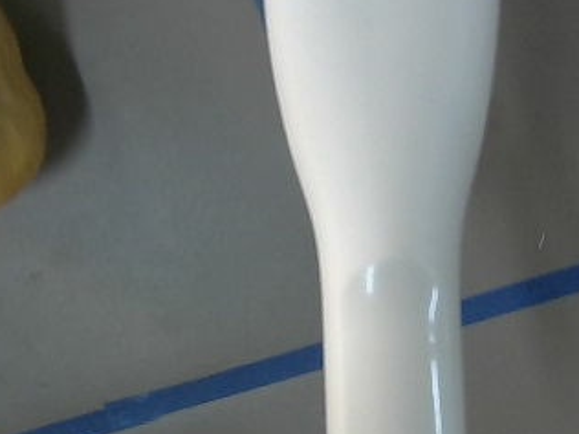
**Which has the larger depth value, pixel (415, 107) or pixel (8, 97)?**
pixel (8, 97)

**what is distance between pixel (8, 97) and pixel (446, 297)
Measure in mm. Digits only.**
155

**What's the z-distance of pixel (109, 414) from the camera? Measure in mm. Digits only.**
301

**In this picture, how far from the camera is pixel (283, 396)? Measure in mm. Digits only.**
296

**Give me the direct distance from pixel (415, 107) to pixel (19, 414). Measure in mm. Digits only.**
220

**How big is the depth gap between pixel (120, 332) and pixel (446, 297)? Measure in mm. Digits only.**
156

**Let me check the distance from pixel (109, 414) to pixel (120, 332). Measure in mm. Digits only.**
31

